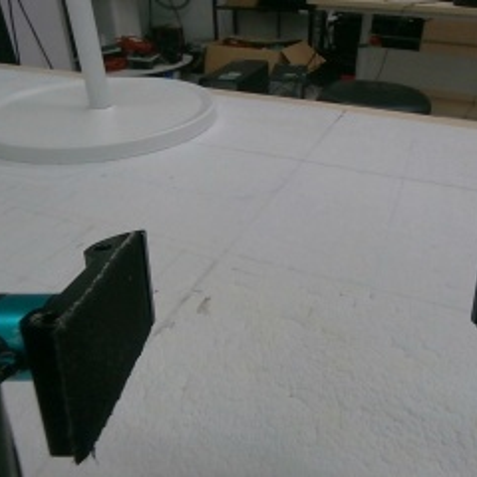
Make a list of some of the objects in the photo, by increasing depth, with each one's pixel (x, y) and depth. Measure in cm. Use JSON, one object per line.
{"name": "black round stool", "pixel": [358, 92], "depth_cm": 125.9}
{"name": "cardboard box", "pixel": [217, 54], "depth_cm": 264.1}

